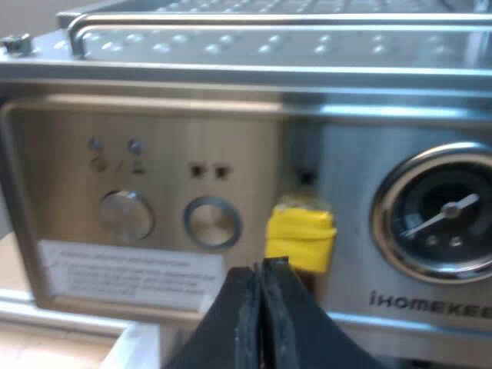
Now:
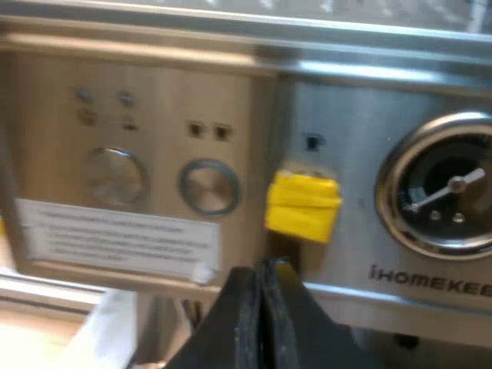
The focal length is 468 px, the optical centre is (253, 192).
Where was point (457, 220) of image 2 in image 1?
[454, 244]
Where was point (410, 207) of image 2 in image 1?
[406, 233]
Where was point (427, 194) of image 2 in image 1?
[422, 220]
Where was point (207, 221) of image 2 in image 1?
[213, 255]
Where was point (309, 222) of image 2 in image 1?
[308, 253]
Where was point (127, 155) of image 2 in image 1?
[137, 196]
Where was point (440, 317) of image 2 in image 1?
[444, 339]
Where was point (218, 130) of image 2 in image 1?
[219, 170]
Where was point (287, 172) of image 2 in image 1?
[284, 206]
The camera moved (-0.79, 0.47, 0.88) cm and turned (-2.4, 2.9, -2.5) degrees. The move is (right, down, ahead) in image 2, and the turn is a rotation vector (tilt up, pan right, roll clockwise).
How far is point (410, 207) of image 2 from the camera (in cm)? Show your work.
Same point in image 1: (406, 233)
Lens distortion: small
Without the rotation = (406, 233) rotated by (2.4, -2.9, 2.5) degrees = (378, 219)
Shift in x = 378 − 410 = -32 px
Pixels from centre = 378 − 253 = 125 px
Depth = (focal length × move right − pixels from centre × move ahead) ÷ shift = (468 × (-0.79) − 125 × 0.88) ÷ (-32) = (-369.72 − 110) ÷ (-32) = -479.72 ÷ (-32) = 15.0 cm
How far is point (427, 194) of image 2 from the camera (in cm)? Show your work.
Same point in image 1: (422, 220)
Lens distortion: small
Without the rotation = (422, 220) rotated by (2.4, -2.9, 2.5) degrees = (394, 207)
Shift in x = 394 − 427 = -33 px
Pixels from centre = 394 − 253 = 141 px
Depth = (focal length × move right − pixels from centre × move ahead) ÷ shift = (468 × (-0.79) − 141 × 0.88) ÷ (-33) = (-369.72 − 124.08) ÷ (-33) = -493.8 ÷ (-33) = 15.0 cm
